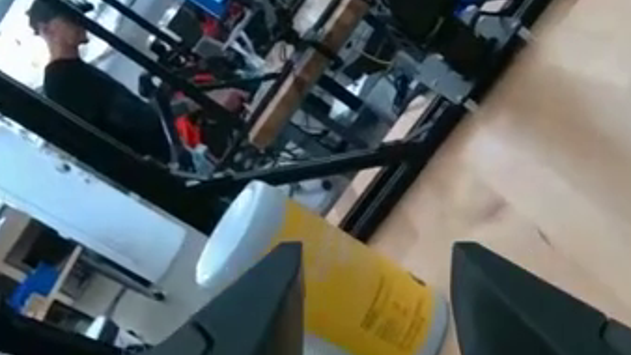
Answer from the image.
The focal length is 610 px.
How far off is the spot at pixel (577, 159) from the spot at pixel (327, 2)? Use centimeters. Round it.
170
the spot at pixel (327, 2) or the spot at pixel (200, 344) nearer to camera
spot at pixel (200, 344)
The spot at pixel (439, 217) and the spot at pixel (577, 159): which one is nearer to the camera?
spot at pixel (577, 159)
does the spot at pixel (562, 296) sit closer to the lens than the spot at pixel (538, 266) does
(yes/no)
Yes
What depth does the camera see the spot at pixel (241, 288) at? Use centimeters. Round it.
8
